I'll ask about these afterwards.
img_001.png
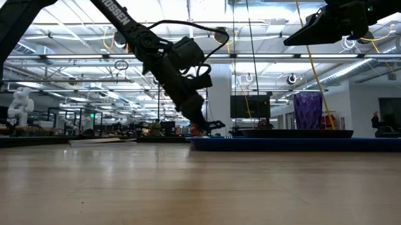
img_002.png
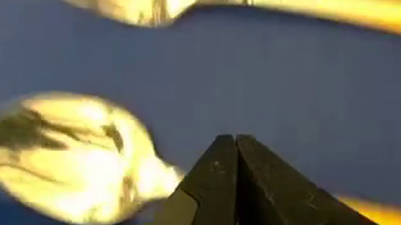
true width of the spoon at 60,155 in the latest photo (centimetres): 5.0
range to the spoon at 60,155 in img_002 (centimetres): 14.7
